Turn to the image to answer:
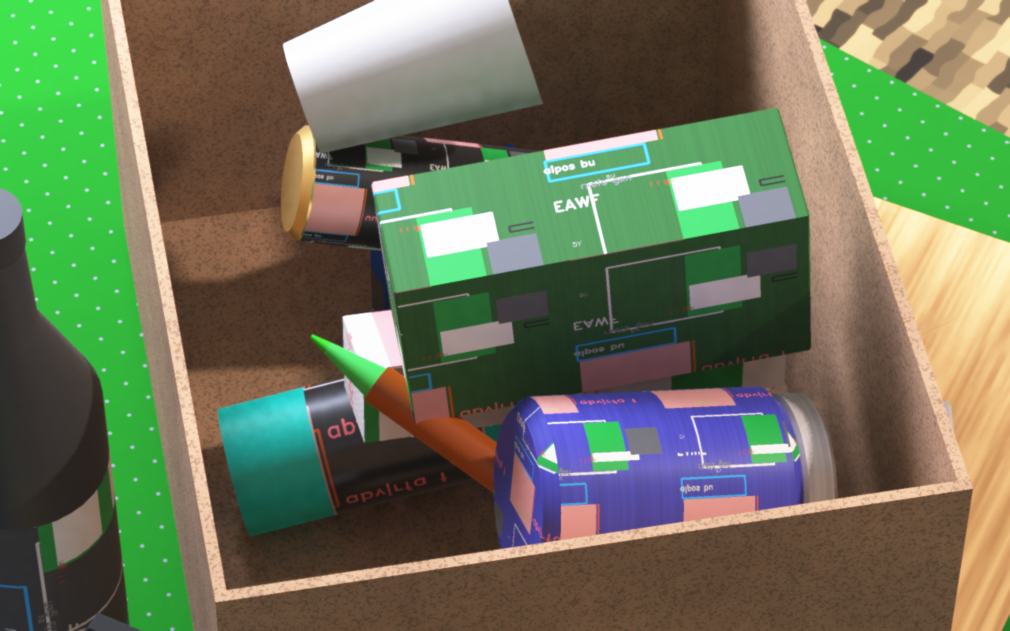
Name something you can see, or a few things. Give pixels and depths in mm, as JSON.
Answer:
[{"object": "box", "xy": [596, 264], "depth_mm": 1590}]

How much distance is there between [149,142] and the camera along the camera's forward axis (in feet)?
6.128

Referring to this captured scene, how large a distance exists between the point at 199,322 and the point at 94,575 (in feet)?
0.805

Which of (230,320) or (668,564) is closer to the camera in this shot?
(668,564)

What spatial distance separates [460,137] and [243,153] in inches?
4.22

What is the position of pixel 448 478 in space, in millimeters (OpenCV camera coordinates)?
(-25, 74, 1759)

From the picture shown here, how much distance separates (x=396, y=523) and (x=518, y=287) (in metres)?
0.232

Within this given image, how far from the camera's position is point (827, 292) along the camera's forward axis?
1.725 m

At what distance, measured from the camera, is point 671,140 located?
1.618 metres

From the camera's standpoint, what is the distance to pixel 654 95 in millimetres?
1910

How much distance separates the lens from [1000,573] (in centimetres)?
177.8

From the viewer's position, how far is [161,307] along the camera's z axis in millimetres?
1606

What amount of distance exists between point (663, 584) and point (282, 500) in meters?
0.266

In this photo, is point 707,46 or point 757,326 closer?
point 757,326

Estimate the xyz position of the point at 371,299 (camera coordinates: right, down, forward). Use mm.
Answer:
(-65, -8, 1880)

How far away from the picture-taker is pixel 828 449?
5.245ft

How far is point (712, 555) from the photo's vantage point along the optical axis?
60.27 inches

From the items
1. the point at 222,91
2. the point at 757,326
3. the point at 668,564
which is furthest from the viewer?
the point at 222,91
